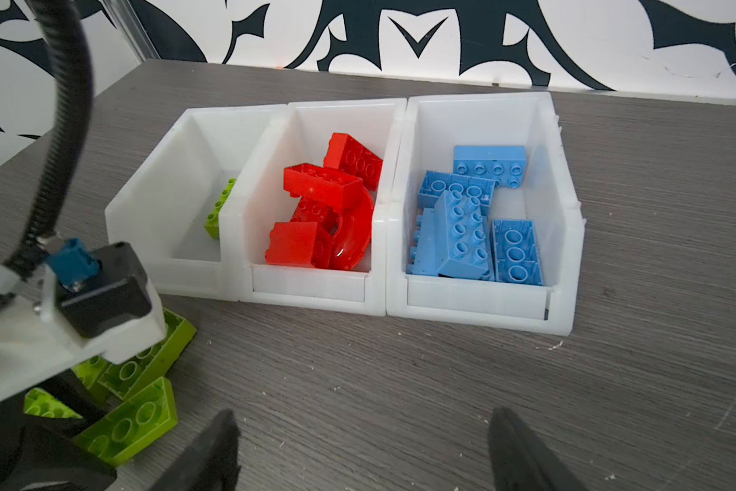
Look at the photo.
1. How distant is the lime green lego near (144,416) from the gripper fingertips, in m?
0.216
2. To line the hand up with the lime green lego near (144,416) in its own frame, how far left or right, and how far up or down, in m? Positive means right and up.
-0.147, -0.127
